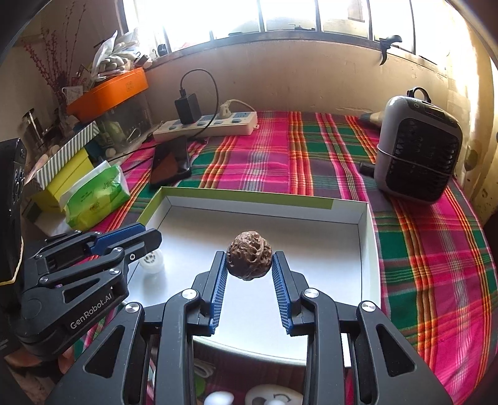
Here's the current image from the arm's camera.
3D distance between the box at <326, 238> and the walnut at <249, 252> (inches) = 4.3
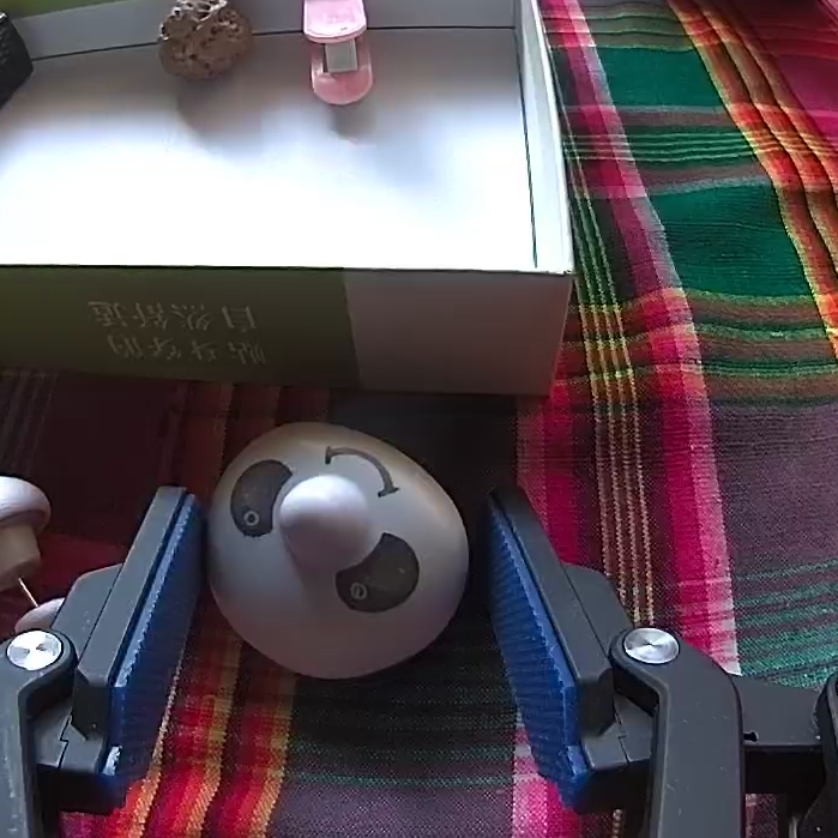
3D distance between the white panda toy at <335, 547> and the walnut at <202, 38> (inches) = 6.4
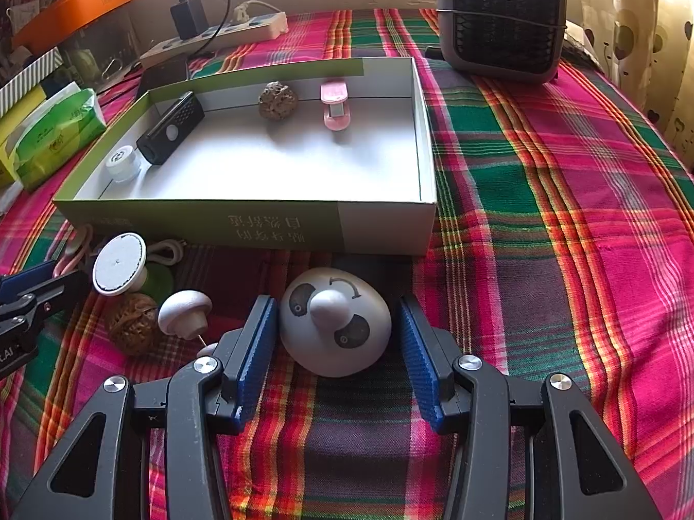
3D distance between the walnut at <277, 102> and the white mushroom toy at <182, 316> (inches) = 6.2
